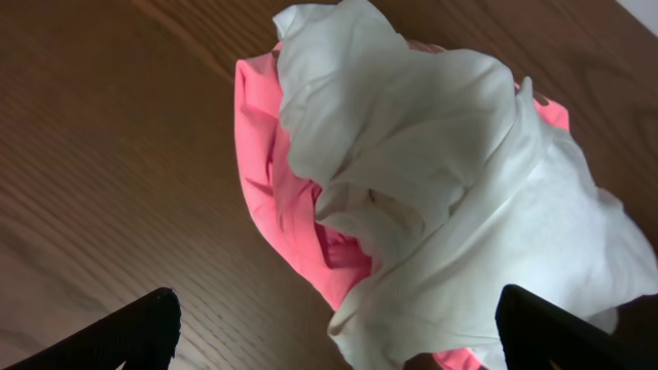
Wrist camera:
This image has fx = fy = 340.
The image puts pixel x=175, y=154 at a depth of 26.3 cm.
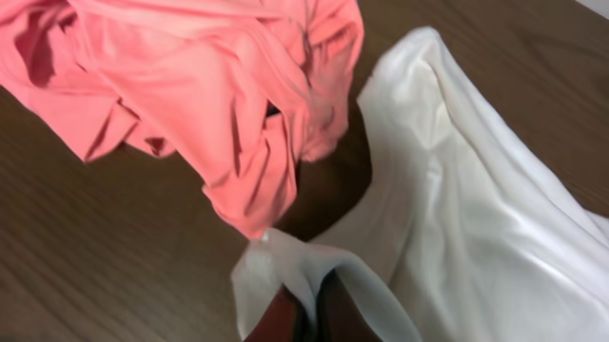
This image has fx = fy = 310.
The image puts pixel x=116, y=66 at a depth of 21.3 cm.
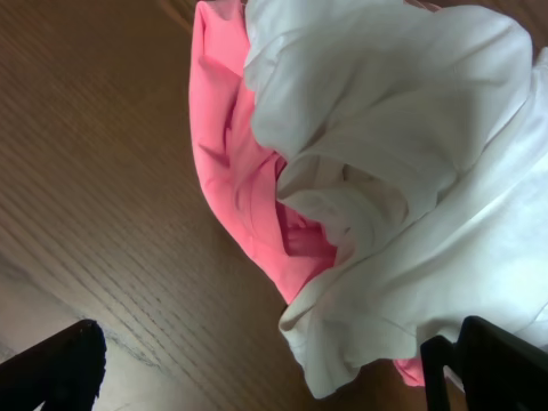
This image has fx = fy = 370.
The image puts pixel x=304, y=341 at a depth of 24.8 cm.
